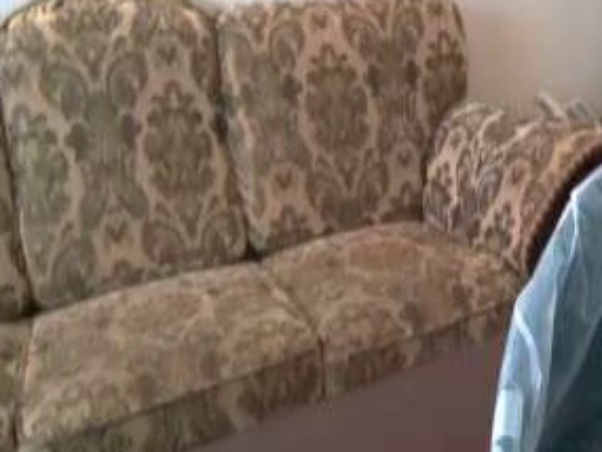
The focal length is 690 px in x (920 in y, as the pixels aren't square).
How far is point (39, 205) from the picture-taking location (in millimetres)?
1893

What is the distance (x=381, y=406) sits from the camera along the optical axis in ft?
3.432

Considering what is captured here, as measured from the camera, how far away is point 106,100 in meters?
1.927

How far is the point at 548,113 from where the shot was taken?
2.338 metres

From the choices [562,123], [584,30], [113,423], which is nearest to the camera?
[113,423]

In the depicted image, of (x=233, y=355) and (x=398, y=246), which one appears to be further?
(x=398, y=246)

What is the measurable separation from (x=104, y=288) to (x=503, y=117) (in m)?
1.116

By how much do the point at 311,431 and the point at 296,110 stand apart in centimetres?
109.2

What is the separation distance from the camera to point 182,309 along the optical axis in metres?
1.650

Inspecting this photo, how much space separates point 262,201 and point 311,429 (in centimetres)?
101.6

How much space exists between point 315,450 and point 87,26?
4.128ft

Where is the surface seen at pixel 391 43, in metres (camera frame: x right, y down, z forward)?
(0.277, -0.412, 2.078)

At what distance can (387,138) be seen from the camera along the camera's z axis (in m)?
2.073

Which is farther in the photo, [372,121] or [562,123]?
[372,121]

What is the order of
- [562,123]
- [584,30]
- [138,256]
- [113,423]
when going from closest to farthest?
1. [113,423]
2. [562,123]
3. [138,256]
4. [584,30]

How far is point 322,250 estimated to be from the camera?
1.911 m

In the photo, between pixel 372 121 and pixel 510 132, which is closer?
pixel 510 132

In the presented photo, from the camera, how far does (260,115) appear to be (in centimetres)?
200.3

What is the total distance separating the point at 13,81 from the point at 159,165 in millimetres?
360

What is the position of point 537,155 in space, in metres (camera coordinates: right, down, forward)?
(0.587, -0.136, 1.645)

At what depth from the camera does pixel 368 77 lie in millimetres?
2057

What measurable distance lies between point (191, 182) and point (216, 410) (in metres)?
0.695

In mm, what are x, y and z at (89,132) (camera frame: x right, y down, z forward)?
(-516, -176, 1917)
